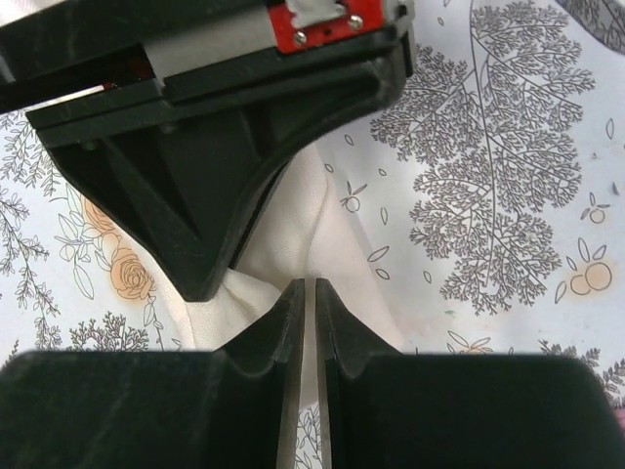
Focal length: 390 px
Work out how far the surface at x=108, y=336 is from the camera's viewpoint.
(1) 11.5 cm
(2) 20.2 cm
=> (2) 20.2 cm
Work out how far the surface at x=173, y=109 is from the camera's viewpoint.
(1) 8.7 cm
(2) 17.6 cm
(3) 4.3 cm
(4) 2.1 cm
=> (1) 8.7 cm
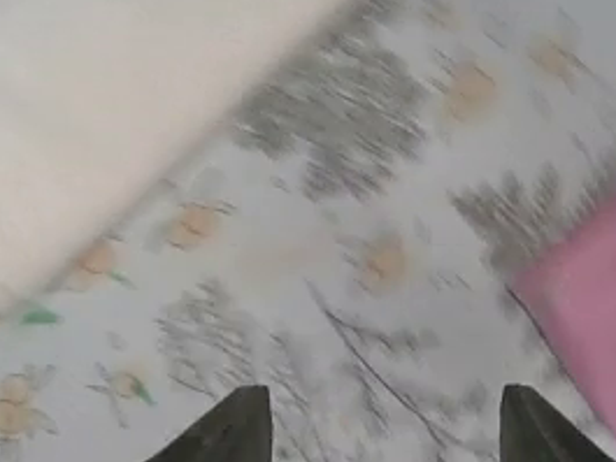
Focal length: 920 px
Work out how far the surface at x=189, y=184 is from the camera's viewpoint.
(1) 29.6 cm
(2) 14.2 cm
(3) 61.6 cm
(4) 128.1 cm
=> (1) 29.6 cm
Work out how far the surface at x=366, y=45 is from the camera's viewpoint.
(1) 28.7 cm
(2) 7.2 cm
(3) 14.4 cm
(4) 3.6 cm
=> (1) 28.7 cm
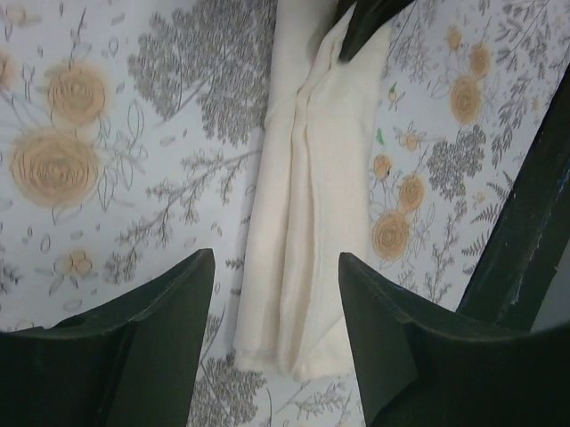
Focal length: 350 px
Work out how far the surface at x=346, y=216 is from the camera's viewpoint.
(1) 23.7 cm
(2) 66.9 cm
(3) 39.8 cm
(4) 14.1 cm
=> (1) 23.7 cm
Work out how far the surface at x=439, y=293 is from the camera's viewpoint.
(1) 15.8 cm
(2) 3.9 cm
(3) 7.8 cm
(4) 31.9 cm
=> (4) 31.9 cm
